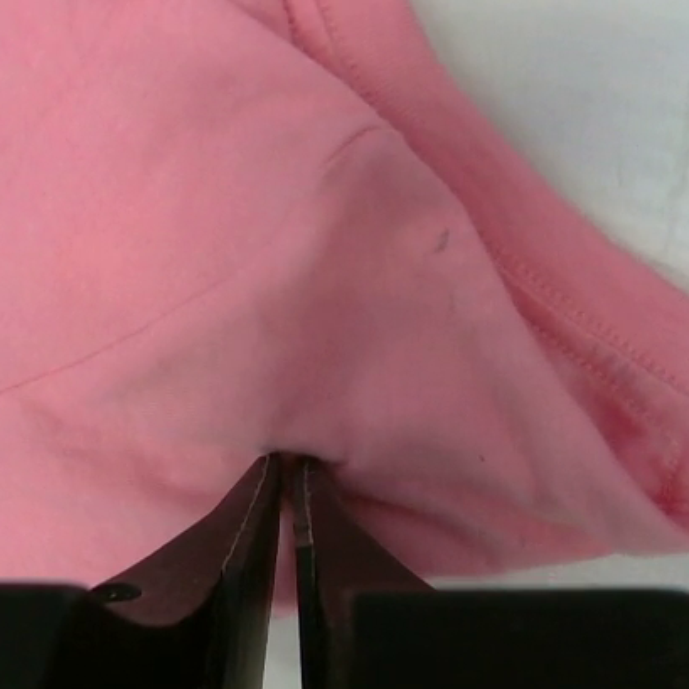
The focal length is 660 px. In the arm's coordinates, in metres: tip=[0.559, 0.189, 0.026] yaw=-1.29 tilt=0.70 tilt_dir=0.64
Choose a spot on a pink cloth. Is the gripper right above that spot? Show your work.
Pink cloth: at (118, 243)
Spot straight below the gripper: (287, 470)
Error right in the image ≈ -0.037 m
Error up in the image ≈ 0.049 m
Image right, in the arm's axes = (cos(yaw), sin(yaw)) = (cos(-1.29), sin(-1.29)) = (0.277, -0.961)
Image up, in the arm's axes = (-sin(yaw), cos(yaw)) = (0.961, 0.277)
Move = error right × image right + error up × image up = -0.037 × (0.277, -0.961) + 0.049 × (0.961, 0.277) = (0.037, 0.049) m
New position = tip + move = (0.559, 0.189) + (0.037, 0.049) = (0.596, 0.238) m
Length of the move = √(0.037² + 0.049²) = 0.061 m
Lined up (within 0.02 m)? 0.061 ≥ 0.02, so no
